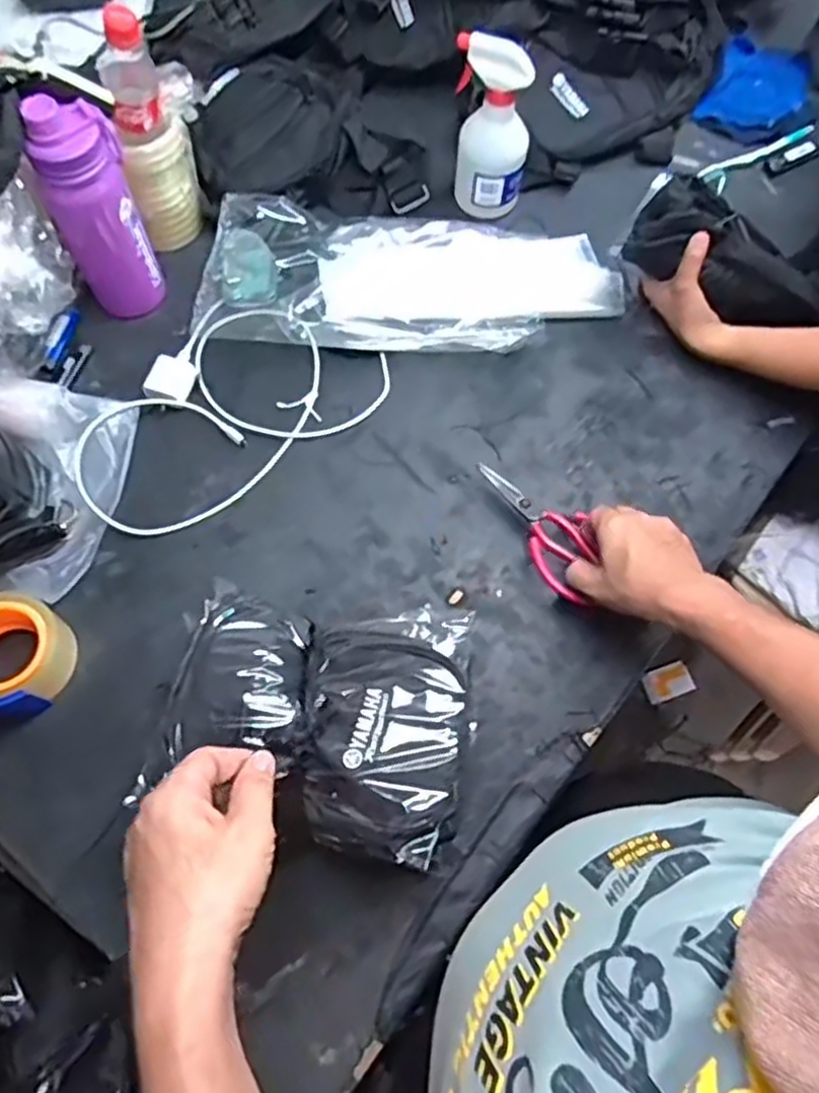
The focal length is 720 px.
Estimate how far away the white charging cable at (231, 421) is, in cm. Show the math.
Opposite edges: (110, 526), (383, 353)
Real size ~ 33.7 cm
Size in pixels = sqrt((383 - 110)**2 + (526 - 353)**2) = 323 px
Distance = focal length * real size / size in pixels = 720 * 33.7 / 323 = 75.1 cm
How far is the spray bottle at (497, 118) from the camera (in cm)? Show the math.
Opposite edges: (494, 34), (489, 221)
Real size ~ 20.6 cm
Size in pixels = sqrt((494 - 489)**2 + (221 - 34)**2) = 187 px
Distance = focal length * real size / size in pixels = 720 * 20.6 / 187 = 79.3 cm
